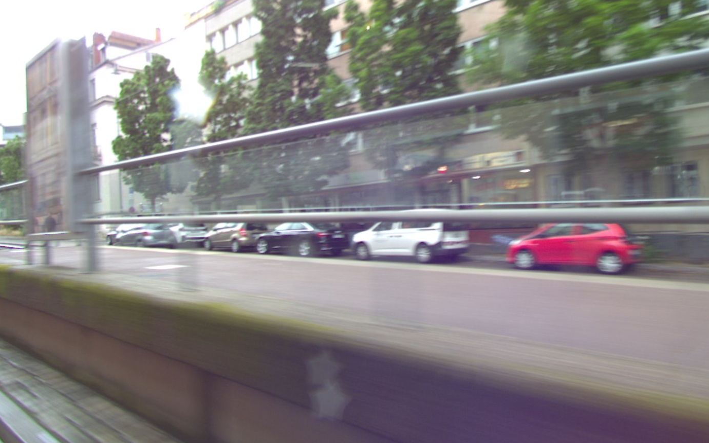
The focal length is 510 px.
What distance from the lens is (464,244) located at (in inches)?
675

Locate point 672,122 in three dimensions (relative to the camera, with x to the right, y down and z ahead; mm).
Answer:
(9363, -2823, 14480)

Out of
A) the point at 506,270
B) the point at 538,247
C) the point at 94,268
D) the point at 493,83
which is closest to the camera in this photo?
the point at 493,83

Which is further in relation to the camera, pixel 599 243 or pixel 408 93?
pixel 599 243

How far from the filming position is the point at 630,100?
13.7 meters

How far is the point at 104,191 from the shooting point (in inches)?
1738

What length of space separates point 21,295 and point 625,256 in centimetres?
1238

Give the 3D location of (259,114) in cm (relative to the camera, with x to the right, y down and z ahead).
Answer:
(-470, -523, 2593)

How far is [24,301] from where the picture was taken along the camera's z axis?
18.6 ft

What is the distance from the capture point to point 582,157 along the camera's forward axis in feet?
5.16

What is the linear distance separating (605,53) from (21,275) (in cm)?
532

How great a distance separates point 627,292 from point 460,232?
8391mm

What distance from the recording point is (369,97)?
2.15 meters

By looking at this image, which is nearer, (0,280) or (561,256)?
(0,280)

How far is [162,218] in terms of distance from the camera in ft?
11.6

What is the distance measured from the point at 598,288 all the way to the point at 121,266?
7.93m

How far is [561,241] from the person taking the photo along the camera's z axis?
13.6 m

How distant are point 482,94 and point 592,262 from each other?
12659 mm

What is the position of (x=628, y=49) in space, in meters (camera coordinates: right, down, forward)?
(0.81, -0.50, 1.46)

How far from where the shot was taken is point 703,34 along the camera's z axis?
1332 millimetres

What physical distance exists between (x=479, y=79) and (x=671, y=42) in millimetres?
583

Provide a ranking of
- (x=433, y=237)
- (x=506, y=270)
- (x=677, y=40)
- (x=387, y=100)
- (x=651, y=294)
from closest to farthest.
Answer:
(x=677, y=40), (x=387, y=100), (x=506, y=270), (x=651, y=294), (x=433, y=237)

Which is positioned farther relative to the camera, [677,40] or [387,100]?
[387,100]
